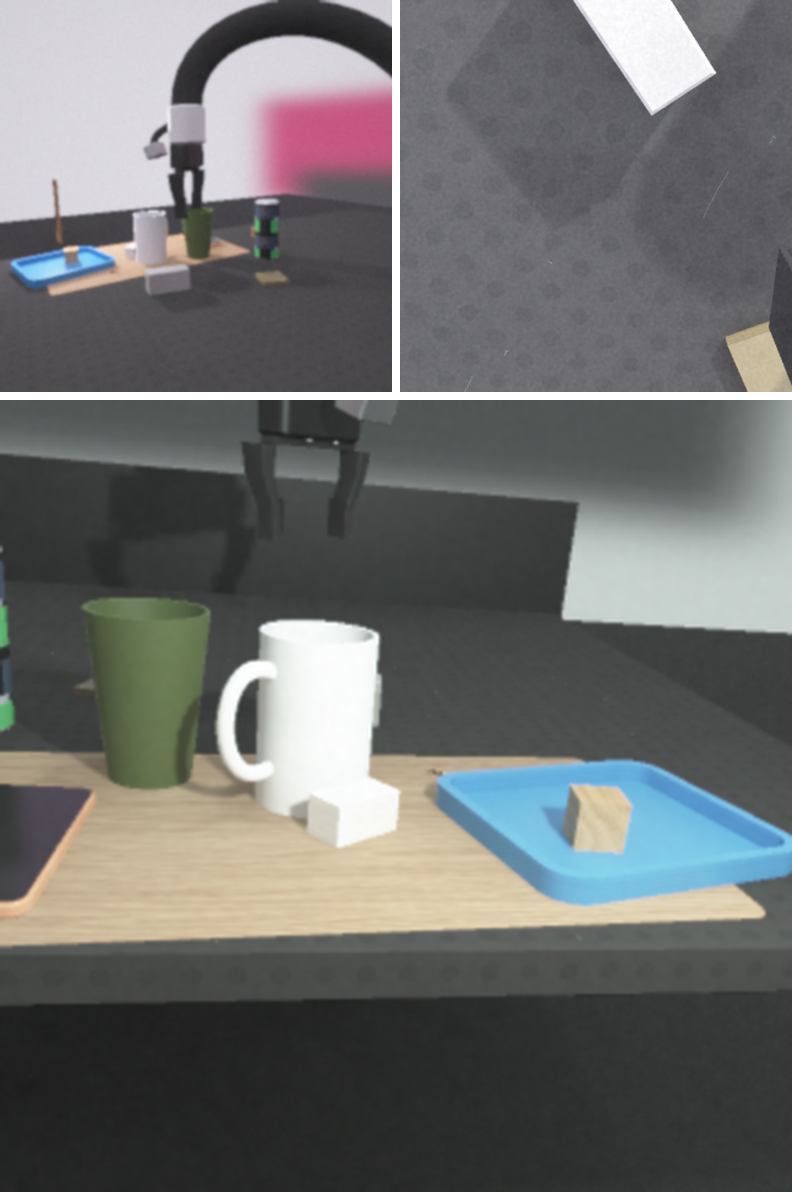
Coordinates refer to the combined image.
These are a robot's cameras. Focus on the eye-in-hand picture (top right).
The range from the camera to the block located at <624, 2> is 18.5 centimeters.
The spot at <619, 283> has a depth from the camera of 27.3 centimeters.
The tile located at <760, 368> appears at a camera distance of 27.9 centimeters.
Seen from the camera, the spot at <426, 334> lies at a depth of 29.2 centimeters.
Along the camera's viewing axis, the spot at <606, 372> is 29.4 centimeters out.
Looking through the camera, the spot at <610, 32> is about 18.9 centimeters away.
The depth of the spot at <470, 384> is 30.2 centimeters.
